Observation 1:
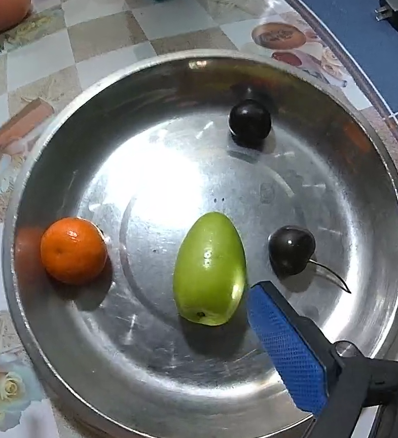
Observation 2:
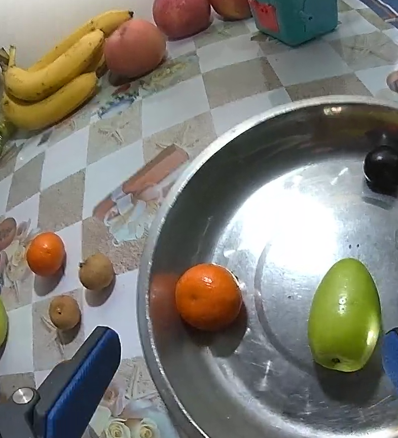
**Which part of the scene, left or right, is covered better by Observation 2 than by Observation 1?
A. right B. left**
B

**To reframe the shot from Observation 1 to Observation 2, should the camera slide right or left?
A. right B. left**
B

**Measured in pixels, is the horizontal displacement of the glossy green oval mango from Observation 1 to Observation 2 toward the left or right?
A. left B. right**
B

